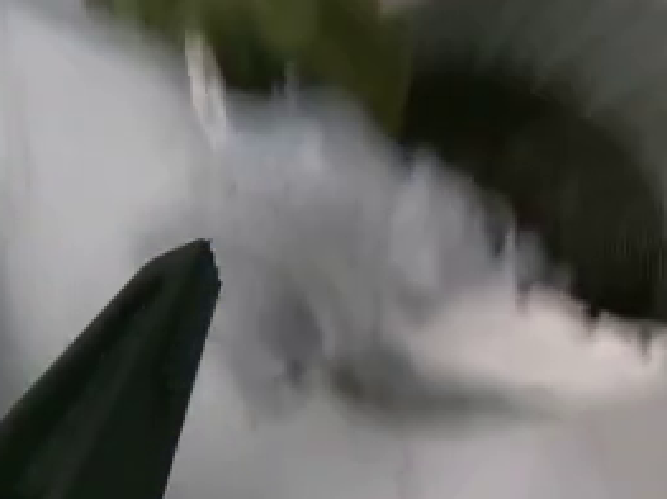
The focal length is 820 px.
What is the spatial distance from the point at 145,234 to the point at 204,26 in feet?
1.52

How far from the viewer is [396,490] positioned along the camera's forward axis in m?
0.79

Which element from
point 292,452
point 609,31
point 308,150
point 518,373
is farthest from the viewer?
point 292,452

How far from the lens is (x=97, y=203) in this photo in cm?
79.7

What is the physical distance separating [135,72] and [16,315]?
25.7cm

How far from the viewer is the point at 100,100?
82.2 centimetres

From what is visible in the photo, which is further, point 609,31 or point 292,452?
point 292,452

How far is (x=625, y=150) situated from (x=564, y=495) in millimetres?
367

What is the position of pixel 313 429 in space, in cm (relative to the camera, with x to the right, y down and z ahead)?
(-1.9, 17.1, 78.9)

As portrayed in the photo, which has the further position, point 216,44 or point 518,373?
point 518,373

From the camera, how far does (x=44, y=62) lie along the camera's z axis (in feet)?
2.68

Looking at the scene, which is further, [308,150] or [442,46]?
[442,46]

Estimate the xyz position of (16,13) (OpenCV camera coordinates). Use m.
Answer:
(-0.290, -0.218, 0.822)

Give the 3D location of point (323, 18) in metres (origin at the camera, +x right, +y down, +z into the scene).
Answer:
(-0.004, -0.101, 0.370)

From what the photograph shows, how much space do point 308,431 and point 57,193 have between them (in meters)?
0.32

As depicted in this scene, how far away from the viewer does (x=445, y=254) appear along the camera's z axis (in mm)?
328

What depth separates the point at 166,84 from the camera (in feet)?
2.76

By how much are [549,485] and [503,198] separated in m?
0.31

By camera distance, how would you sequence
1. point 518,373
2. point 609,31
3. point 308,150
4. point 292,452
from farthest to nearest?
point 292,452 → point 609,31 → point 518,373 → point 308,150

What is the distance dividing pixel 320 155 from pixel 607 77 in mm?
489

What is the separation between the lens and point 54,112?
0.81 meters

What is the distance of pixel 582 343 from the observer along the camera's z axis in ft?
1.25

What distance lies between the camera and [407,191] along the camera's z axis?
12.94 inches
